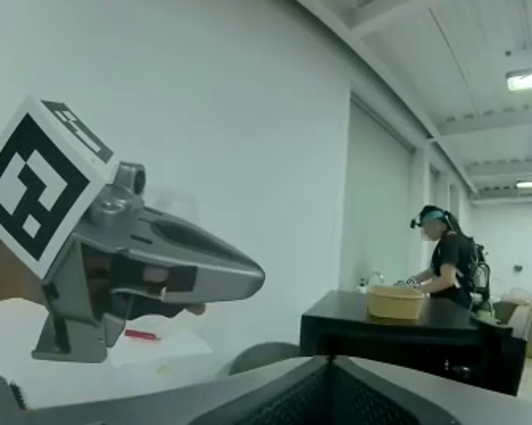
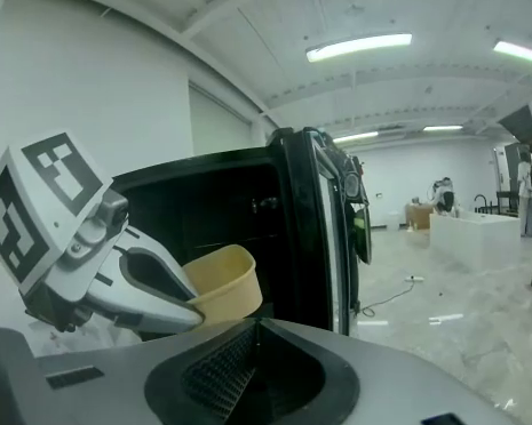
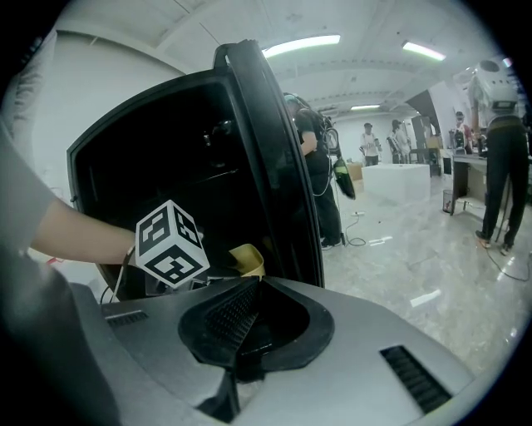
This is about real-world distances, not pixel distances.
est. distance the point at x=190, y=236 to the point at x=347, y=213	219.9 cm
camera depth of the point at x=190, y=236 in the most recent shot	14.7 cm
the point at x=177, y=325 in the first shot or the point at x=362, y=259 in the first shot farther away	the point at x=362, y=259 in the first shot
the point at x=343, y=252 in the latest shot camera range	110.6 cm
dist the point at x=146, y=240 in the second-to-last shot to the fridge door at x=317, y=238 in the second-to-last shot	23.3 cm
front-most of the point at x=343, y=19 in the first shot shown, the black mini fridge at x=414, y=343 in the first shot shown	the black mini fridge at x=414, y=343 in the first shot shown
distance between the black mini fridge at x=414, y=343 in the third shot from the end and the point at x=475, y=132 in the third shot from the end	293.1 cm
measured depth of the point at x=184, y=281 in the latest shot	14.1 cm
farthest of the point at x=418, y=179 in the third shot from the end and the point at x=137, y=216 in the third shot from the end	the point at x=418, y=179 in the third shot from the end
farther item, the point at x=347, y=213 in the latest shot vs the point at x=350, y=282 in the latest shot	the point at x=347, y=213 in the latest shot
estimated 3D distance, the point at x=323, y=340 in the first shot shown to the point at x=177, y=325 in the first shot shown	56.8 cm
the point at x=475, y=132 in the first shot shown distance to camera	199.7 cm
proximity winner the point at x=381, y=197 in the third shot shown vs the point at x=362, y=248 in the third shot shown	the point at x=362, y=248 in the third shot shown
